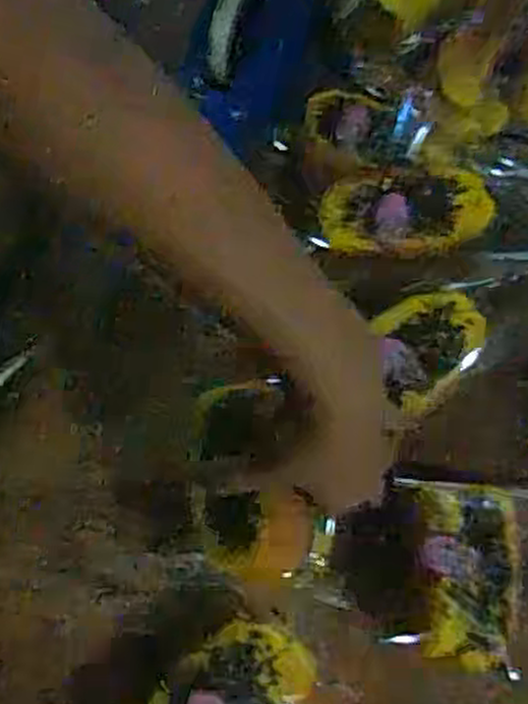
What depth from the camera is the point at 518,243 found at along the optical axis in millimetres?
603

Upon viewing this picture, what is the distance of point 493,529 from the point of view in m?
0.52

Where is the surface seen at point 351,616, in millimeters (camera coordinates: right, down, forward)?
(55, 167, 516)

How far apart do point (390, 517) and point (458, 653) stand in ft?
0.30

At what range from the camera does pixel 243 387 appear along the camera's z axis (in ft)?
1.60

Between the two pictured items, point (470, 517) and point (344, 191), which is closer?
point (470, 517)

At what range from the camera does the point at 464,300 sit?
0.59 m

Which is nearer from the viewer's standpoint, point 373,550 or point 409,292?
point 373,550

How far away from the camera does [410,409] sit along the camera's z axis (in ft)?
1.82

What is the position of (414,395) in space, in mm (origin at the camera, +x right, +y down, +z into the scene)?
(105, 30, 562)

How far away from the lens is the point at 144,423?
19.53 inches

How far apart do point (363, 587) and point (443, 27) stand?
403 millimetres

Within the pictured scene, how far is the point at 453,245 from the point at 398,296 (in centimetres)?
5.9

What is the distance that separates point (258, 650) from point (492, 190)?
14.46 inches

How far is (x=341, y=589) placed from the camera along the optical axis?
51.6 cm

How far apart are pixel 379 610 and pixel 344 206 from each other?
288 millimetres

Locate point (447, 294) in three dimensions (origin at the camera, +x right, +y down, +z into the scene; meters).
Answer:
(0.135, -0.043, 0.592)

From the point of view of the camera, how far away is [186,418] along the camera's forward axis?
1.624ft

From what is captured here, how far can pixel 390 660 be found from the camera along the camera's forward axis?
0.51m

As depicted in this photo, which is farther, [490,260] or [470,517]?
[490,260]

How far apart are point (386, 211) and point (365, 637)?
302 millimetres
